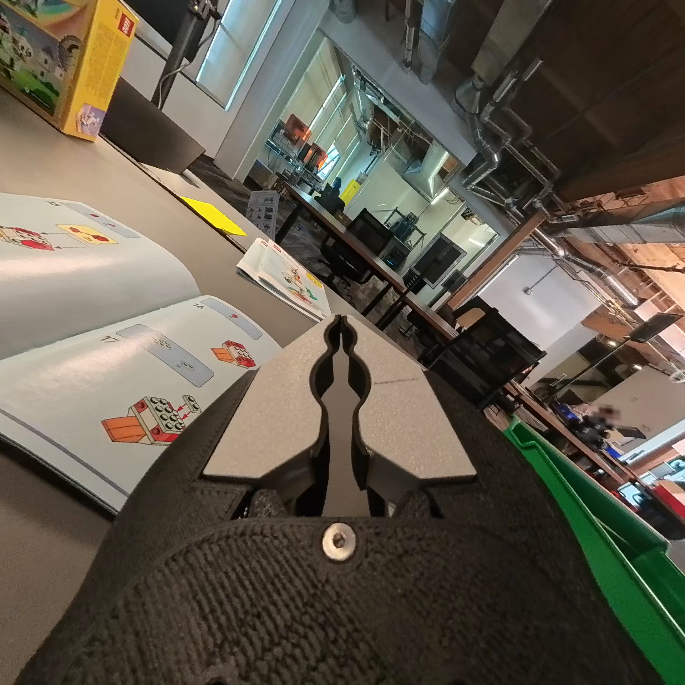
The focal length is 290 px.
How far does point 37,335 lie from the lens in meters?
0.136

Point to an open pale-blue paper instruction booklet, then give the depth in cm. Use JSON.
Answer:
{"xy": [110, 370], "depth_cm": 14.2}

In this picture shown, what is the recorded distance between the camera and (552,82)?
9.768 feet

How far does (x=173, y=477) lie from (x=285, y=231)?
2675 mm

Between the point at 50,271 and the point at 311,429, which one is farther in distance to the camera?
the point at 50,271

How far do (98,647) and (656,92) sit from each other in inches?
181.51

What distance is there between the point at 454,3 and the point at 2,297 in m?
4.057

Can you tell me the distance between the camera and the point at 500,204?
491.4 cm

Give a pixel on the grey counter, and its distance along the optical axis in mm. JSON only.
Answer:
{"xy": [74, 174], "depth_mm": 268}

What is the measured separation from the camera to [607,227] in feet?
11.029

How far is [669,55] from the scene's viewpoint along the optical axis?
234.5 centimetres

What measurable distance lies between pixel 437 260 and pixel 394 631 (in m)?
2.111

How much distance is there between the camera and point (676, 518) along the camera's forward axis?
9.233ft

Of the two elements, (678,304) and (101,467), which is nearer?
(101,467)

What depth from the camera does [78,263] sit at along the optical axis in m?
0.170

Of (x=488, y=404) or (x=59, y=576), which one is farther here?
(x=488, y=404)

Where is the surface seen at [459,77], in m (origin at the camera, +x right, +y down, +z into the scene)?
(1.605, -3.643, 3.947)

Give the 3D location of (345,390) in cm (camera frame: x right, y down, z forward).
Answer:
(0.3, 5.0, 30.2)

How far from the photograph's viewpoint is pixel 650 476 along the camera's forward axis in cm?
495.7
